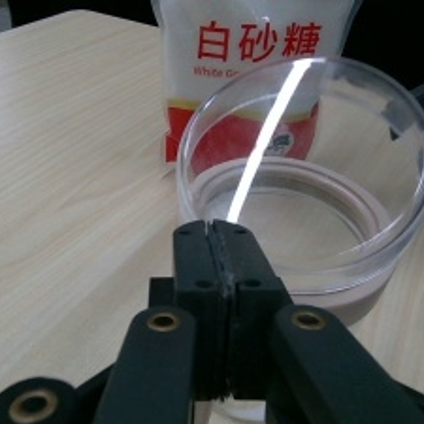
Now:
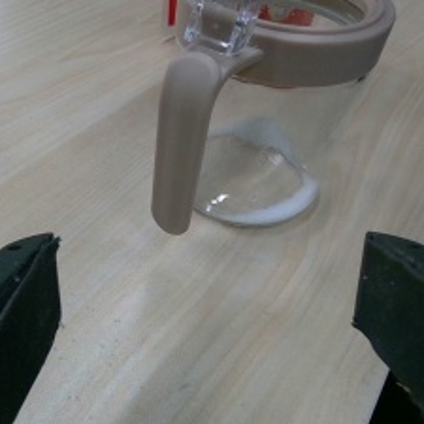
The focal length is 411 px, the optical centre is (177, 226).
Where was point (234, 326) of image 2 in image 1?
out of view
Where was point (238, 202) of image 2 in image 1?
hidden
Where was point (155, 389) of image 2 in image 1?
out of view
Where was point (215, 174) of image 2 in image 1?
hidden
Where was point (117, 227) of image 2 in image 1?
out of view
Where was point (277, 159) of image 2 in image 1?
hidden
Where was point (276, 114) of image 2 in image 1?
hidden
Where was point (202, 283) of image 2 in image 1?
out of view
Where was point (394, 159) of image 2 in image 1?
[403, 314]
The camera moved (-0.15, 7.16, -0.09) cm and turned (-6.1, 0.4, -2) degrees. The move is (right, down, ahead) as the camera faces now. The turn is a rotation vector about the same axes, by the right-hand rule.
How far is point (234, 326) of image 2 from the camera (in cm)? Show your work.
Same point in image 1: out of view, so can't triangulate
Depth ≈ 16.7 cm
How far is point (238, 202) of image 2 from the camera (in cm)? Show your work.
Same point in image 1: hidden, so can't triangulate
Depth ≈ 20.4 cm
